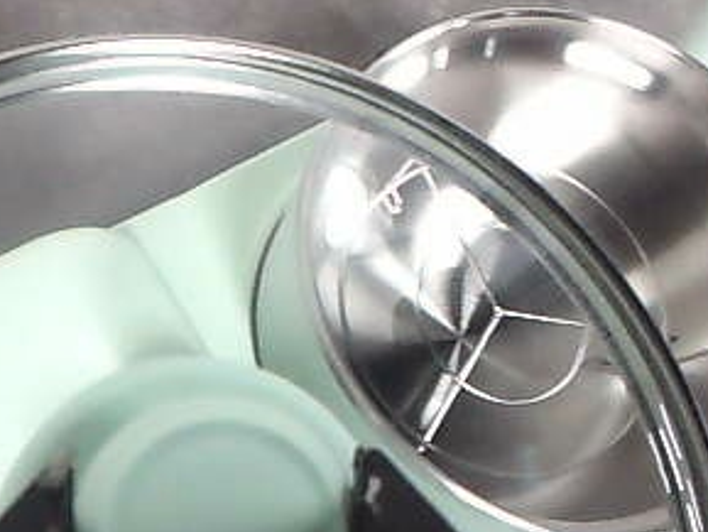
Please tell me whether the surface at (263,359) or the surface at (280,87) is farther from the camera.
Between the surface at (263,359) and the surface at (280,87), the greater distance from the camera belongs to the surface at (263,359).

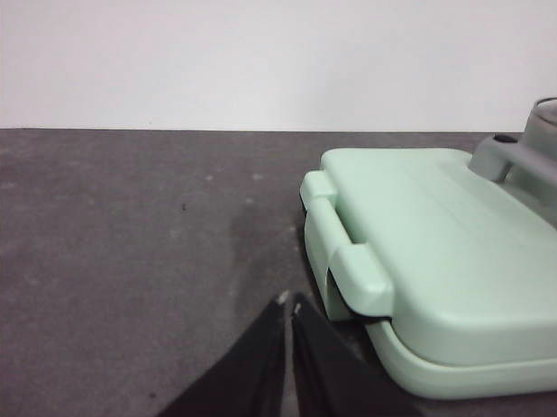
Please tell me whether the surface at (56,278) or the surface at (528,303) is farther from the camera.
Between the surface at (56,278) and the surface at (528,303), the greater distance from the camera belongs to the surface at (56,278).

